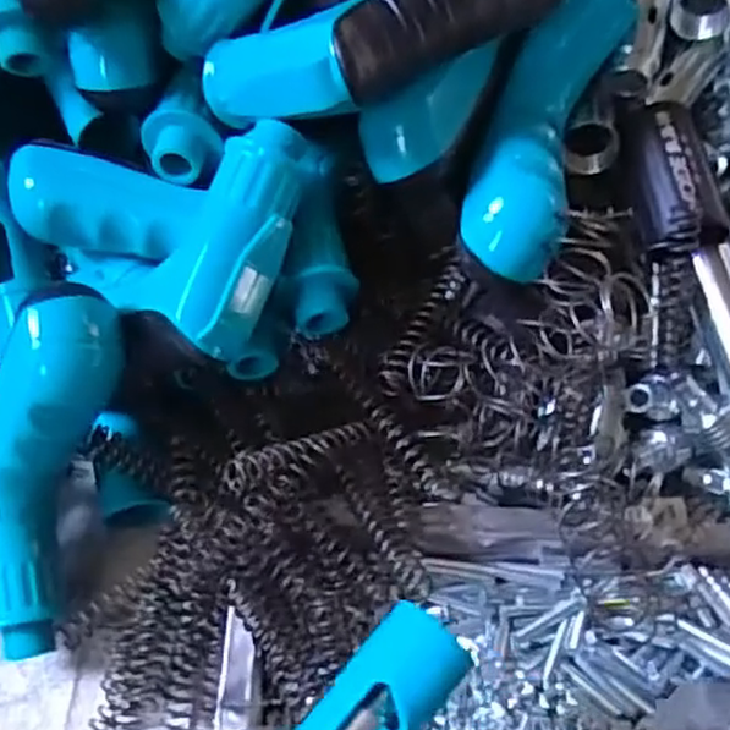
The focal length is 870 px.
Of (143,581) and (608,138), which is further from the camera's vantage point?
(608,138)

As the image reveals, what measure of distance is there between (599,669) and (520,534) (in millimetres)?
59

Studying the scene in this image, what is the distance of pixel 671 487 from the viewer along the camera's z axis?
39.0 cm

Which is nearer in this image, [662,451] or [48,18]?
[48,18]

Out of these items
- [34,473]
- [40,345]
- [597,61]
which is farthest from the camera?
[597,61]

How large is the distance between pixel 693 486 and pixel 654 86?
0.575ft

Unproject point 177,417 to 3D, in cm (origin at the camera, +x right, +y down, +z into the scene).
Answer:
(-7.7, 2.2, 35.5)

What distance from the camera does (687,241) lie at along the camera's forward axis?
0.353 metres

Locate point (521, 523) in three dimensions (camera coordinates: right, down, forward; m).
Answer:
(0.063, 0.065, 0.351)

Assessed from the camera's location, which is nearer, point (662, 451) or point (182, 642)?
point (182, 642)

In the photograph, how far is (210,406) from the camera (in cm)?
35.2

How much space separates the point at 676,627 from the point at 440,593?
9.1 cm

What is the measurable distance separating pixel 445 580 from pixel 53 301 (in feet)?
0.594

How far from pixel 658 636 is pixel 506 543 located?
6.7 cm

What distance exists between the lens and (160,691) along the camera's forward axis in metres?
0.327

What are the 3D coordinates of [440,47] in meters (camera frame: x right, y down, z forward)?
(0.026, -0.110, 0.312)

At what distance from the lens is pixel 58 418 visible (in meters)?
0.302

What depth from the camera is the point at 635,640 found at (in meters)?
0.330

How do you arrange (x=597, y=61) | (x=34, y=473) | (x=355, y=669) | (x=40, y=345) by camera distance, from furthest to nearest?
(x=597, y=61), (x=34, y=473), (x=40, y=345), (x=355, y=669)

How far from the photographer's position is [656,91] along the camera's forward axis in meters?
0.389

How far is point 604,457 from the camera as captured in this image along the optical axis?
0.365 metres

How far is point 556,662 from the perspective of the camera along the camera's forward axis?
0.328 m

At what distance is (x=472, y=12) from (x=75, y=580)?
0.269 meters
